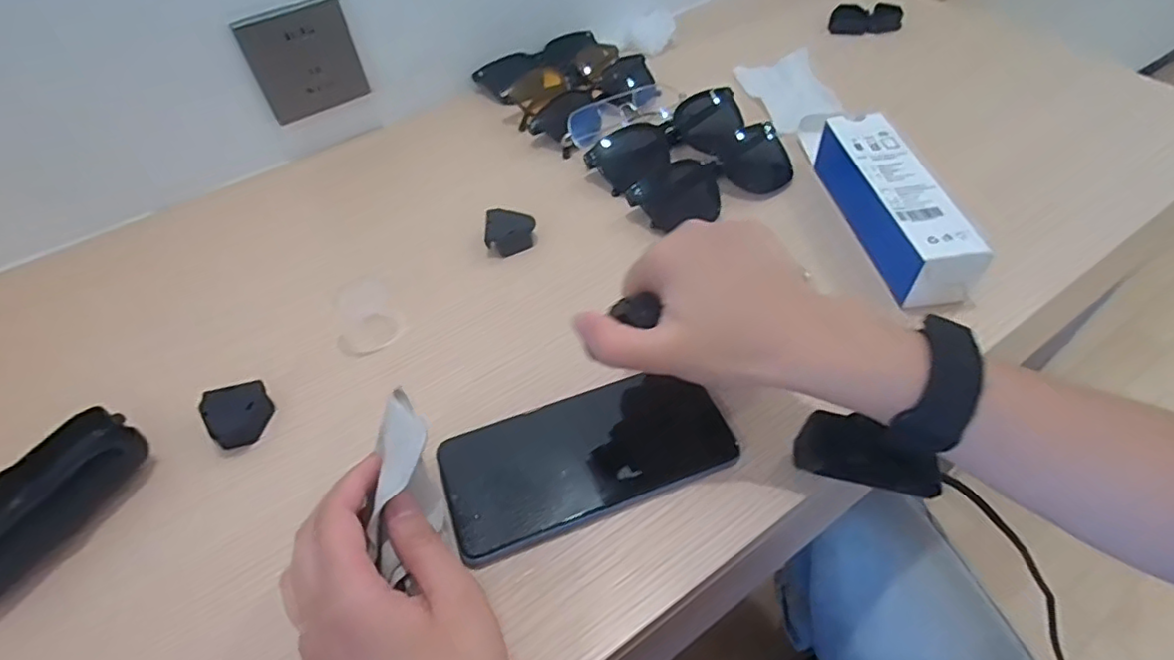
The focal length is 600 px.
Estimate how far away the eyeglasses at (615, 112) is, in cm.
55.3
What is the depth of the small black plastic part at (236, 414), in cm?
36.6
